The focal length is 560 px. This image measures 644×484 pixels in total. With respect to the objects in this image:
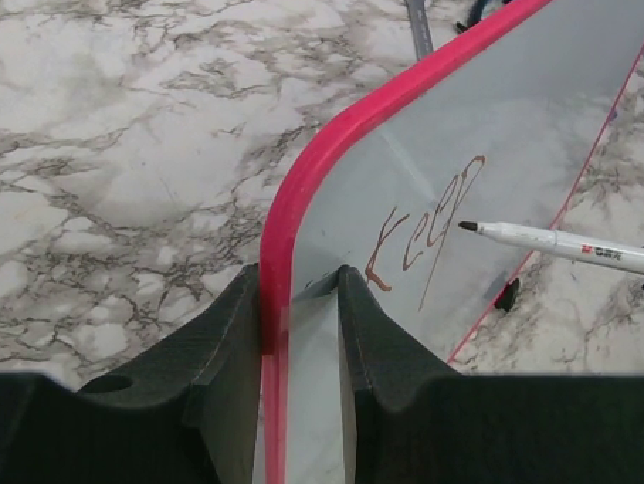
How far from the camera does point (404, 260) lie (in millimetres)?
192

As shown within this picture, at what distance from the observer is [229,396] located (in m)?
0.086

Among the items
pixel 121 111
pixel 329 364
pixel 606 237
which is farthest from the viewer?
pixel 606 237

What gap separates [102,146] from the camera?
39.8cm

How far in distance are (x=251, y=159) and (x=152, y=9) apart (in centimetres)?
16.3

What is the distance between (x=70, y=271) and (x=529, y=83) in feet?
0.966

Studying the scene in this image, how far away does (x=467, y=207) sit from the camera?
221 millimetres

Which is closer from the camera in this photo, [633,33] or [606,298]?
[633,33]

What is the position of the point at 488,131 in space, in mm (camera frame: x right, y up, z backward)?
(58, 38, -190)

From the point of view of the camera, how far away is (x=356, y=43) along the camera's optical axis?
0.552m

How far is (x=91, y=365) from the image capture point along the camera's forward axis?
1.118ft

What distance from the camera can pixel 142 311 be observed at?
36.5 cm

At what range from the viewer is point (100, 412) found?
0.144 feet

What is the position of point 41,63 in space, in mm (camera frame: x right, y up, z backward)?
(-209, 133, -406)

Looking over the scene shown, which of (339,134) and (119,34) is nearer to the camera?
(339,134)

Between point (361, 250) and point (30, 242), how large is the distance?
280 millimetres

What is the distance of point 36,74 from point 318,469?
0.341m

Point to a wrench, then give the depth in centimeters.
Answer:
[414,4], 61.7 centimeters
